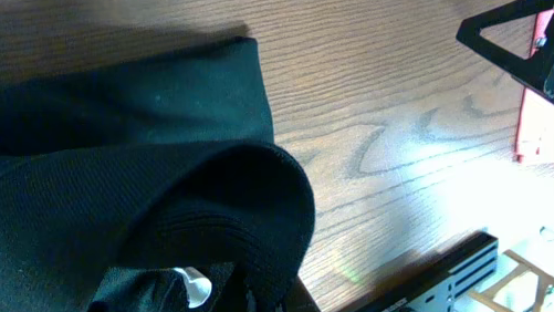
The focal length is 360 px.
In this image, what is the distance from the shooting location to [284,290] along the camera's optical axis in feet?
0.243

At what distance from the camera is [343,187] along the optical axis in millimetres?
353

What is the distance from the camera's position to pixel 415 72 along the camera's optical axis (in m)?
0.360

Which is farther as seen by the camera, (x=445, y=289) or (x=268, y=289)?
(x=445, y=289)

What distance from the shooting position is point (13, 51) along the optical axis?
19.7 cm

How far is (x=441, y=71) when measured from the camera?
37.8 cm

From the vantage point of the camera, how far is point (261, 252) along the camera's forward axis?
83 mm

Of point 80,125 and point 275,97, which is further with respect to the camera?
point 275,97

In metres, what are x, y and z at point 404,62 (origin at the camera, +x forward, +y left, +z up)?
(0.348, -0.122, 0.090)

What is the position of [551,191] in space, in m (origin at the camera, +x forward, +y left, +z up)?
(0.578, -0.431, -0.056)

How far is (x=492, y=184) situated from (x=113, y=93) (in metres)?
0.478

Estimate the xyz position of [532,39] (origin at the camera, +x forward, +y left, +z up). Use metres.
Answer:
(0.442, -0.311, 0.142)

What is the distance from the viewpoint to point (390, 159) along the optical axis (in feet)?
1.235

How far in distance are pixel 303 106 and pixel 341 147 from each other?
0.060 metres

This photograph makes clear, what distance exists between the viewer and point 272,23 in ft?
0.888

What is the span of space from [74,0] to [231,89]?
11.0cm

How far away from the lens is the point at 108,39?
219 millimetres

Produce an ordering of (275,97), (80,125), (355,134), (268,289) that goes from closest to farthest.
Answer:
(268,289), (80,125), (275,97), (355,134)

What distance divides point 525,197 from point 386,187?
299mm

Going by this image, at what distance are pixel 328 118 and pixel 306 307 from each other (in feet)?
0.866

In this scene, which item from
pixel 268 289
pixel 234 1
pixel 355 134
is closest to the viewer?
pixel 268 289

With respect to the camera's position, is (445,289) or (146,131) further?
(445,289)

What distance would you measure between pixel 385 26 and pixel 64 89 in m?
0.265
